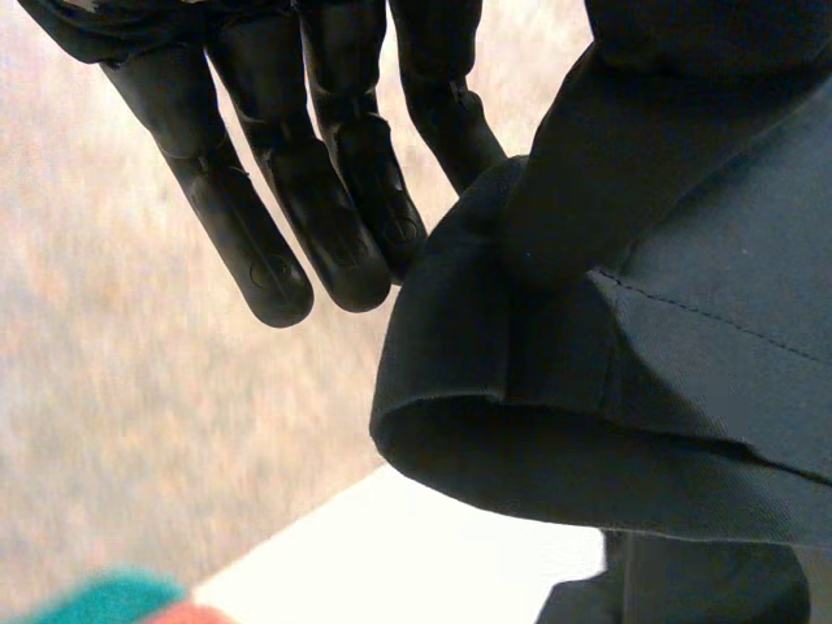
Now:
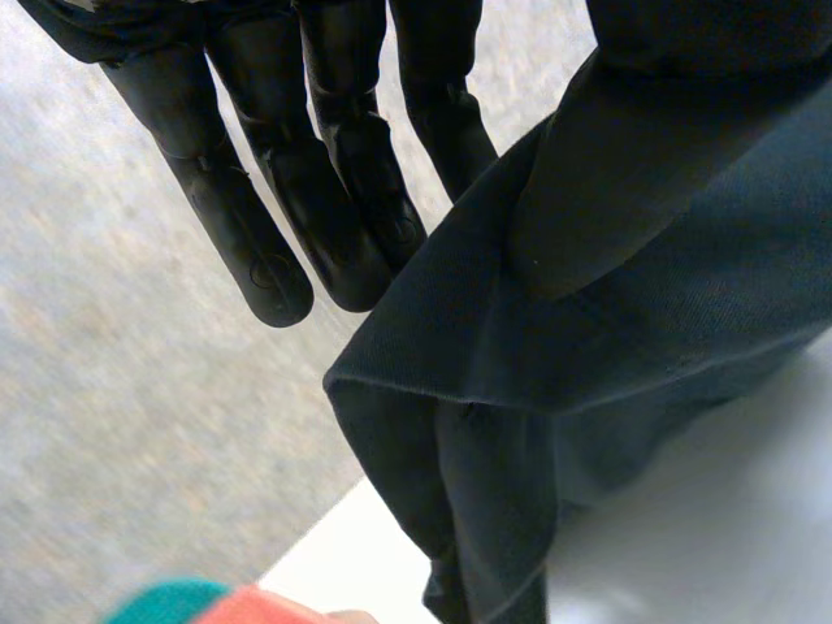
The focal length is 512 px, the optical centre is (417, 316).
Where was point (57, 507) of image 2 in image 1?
[34, 466]
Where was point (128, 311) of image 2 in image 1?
[142, 286]
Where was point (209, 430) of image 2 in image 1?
[198, 419]
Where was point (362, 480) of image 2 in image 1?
[337, 494]
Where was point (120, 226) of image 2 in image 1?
[152, 202]
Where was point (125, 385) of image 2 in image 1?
[125, 358]
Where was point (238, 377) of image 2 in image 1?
[236, 372]
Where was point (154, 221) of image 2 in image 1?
[186, 203]
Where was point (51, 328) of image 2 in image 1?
[65, 289]
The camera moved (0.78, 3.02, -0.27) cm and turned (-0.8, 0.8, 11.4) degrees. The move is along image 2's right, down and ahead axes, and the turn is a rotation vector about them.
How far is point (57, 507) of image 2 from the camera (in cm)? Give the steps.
Match in image 1: (34, 466)
Lens distortion: small
Corrected for the turn = (34, 466) rotated by (0.8, -0.8, -11.4) degrees = (62, 533)
Disparity in y = 533 − 507 = 26 px
Pixels from centre = 533 − 316 = 217 px
Depth = (focal length × move down − pixels from centre × move ahead) / disparity = (512 × 3.02 − 217 × (-0.27)) / 26 = (1546.24 − (-58.59)) / 26 = 1604.83 / 26 = 61.7 cm
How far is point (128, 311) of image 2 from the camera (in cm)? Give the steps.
Match in image 1: (142, 286)
Lens distortion: small
Corrected for the turn = (142, 286) rotated by (0.8, -0.8, -11.4) degrees = (131, 335)
Disparity in y = 335 − 311 = 24 px
Pixels from centre = 335 − 316 = 19 px
Depth = (focal length × move down − pixels from centre × move ahead) / disparity = (512 × 3.02 − 19 × (-0.27)) / 24 = (1546.24 − (-5.13)) / 24 = 1551.37 / 24 = 64.6 cm
